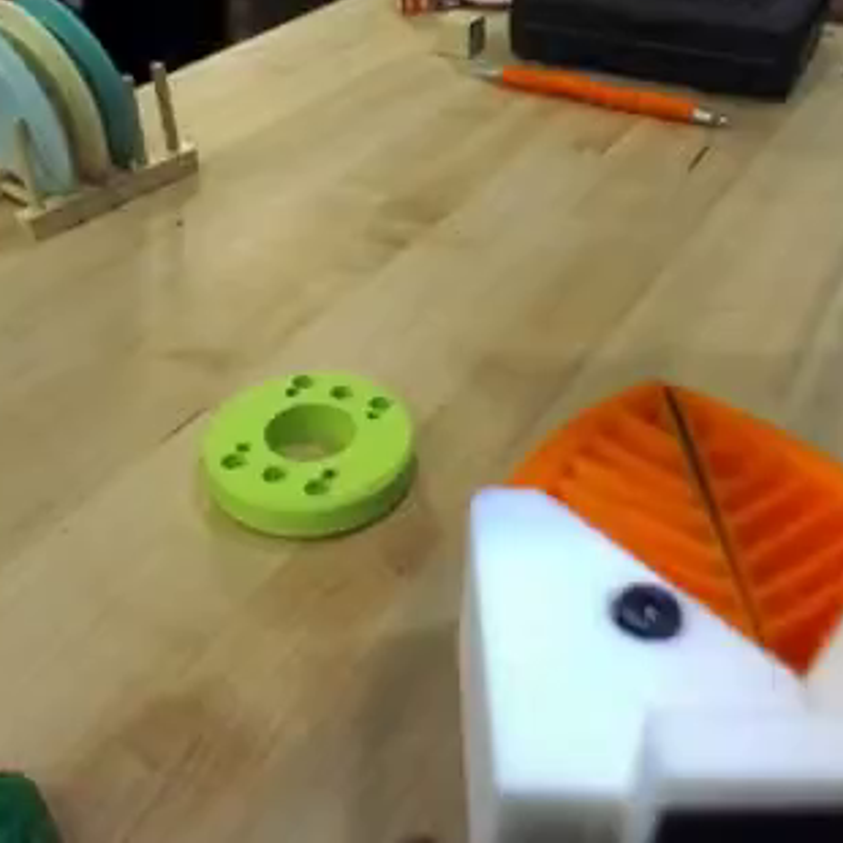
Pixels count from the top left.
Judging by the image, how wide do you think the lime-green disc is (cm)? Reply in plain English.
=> That'd be about 8.6 cm.
